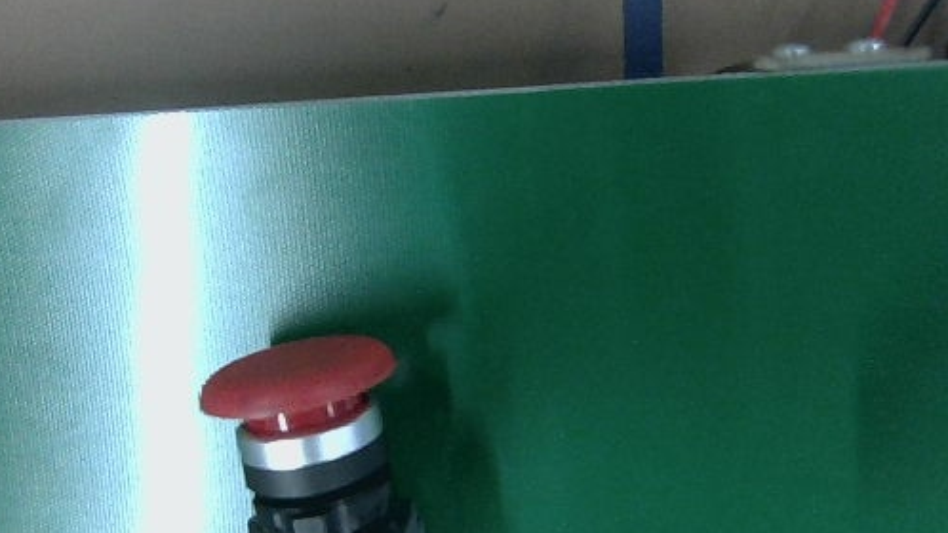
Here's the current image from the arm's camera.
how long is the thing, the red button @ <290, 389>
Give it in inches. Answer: I'd put the red button @ <290, 389> at 1.5 in.
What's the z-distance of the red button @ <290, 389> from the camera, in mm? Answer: Roughly 161 mm from the viewpoint.
